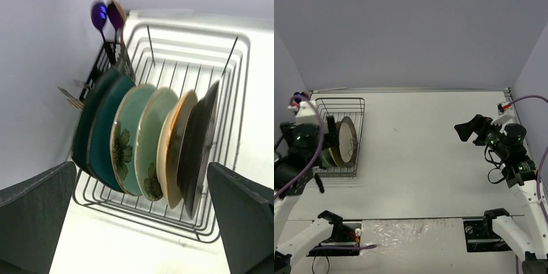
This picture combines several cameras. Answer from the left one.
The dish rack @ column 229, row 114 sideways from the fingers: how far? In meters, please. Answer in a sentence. The sideways correction needed to align the end effector with the dish rack @ column 229, row 114 is 0.187 m right.
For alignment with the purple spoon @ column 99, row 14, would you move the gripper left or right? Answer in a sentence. The lateral correction needed for the purple spoon @ column 99, row 14 is to the left.
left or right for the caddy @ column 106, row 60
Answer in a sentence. The caddy @ column 106, row 60 is positioned to the gripper's left.
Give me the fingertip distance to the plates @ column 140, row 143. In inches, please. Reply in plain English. Straight-line range from the fingertips to the plates @ column 140, row 143: 6.2 in.
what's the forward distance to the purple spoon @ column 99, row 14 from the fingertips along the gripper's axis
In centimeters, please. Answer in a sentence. Along the gripper's pointing direction, the purple spoon @ column 99, row 14 lies ahead of the fingertips by 39.1 cm.
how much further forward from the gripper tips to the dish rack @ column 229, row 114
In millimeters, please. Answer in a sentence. Moving straight along its axis, the tool tip reaches the level of the dish rack @ column 229, row 114 after 290 mm.
